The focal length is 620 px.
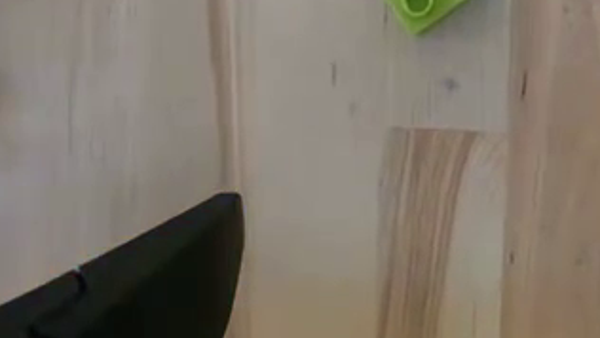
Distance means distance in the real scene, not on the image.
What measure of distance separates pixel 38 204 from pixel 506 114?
0.176 meters

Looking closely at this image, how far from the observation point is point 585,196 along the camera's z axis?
198mm

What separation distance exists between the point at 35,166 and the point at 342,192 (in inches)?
4.62

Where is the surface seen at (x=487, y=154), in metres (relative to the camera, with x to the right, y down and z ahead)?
(0.064, -0.005, 0.203)

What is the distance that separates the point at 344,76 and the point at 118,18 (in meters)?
0.084

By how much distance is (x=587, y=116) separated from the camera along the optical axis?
0.192 metres

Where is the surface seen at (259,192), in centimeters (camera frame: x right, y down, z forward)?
(-1.4, 0.8, 22.6)

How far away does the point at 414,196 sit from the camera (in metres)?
0.213

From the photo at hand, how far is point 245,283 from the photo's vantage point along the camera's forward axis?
23.6 centimetres

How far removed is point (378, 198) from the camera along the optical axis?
0.708 ft

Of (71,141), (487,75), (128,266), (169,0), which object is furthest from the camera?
(71,141)

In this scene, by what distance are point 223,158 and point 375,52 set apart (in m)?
0.067

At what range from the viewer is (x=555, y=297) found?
8.19 inches

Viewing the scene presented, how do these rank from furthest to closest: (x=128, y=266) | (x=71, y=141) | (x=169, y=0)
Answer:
(x=71, y=141) > (x=169, y=0) > (x=128, y=266)

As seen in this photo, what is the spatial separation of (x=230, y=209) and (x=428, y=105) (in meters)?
0.116

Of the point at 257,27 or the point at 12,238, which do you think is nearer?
the point at 257,27

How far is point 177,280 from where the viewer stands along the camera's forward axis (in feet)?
0.281

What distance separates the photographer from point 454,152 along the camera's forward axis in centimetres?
20.6

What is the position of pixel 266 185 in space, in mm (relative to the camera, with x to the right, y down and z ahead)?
(-11, 5, 225)

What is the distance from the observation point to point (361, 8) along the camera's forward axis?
0.203m

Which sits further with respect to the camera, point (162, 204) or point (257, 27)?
point (162, 204)

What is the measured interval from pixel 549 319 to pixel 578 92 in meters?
0.080

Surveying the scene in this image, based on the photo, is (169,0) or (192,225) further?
(169,0)
